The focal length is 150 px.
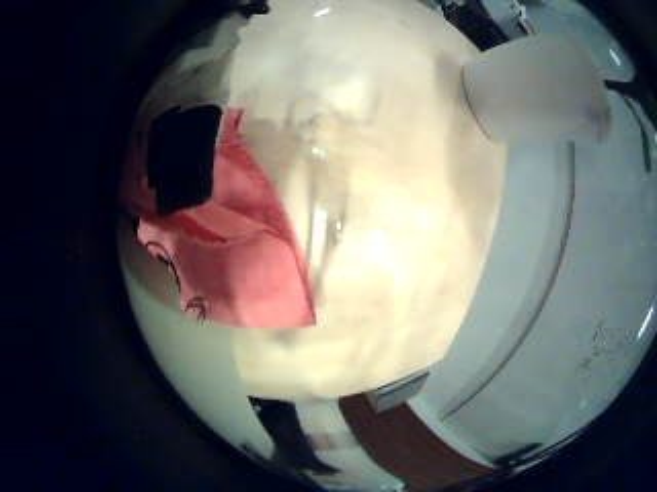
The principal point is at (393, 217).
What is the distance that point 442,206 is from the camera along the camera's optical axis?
197 millimetres

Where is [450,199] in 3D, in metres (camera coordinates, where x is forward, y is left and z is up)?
(0.202, -0.077, 0.023)

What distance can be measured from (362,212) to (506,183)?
2.537ft

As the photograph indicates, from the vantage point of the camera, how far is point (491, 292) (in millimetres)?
631

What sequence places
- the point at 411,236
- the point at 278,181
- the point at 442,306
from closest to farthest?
the point at 278,181 → the point at 411,236 → the point at 442,306

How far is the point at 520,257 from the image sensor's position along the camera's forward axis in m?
0.55

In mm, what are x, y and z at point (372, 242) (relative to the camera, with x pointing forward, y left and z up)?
(155, 22, -27)

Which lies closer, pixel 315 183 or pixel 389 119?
pixel 315 183

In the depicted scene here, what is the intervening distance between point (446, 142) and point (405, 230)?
12.6 cm

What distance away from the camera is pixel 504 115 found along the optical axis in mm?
163

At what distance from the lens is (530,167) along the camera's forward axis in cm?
53.4

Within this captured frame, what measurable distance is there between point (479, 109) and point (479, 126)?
31 mm

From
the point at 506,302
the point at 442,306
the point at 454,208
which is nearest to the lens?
the point at 454,208

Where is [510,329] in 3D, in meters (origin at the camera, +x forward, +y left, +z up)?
(0.506, -0.551, -0.534)

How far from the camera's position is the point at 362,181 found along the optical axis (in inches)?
5.46

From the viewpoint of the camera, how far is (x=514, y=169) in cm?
60.1

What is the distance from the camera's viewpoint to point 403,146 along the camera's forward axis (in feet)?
0.50

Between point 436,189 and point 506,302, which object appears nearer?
point 436,189

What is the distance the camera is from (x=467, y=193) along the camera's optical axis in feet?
0.72

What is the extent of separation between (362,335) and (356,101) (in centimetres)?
26.8

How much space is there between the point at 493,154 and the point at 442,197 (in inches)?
6.62

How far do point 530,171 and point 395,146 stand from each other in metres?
0.74

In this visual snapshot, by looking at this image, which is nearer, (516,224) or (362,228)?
(362,228)
